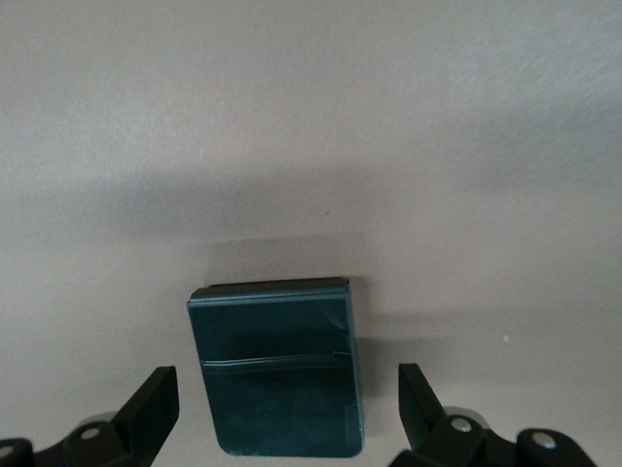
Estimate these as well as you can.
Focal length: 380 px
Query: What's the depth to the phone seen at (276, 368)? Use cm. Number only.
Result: 16.1
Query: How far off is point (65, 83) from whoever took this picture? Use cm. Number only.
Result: 16.2
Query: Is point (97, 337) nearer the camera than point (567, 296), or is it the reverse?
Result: point (567, 296)
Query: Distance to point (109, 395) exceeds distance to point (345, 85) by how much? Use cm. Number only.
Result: 5.3
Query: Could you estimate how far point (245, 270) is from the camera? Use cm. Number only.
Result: 17.1
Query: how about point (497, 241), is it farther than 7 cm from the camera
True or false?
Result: true
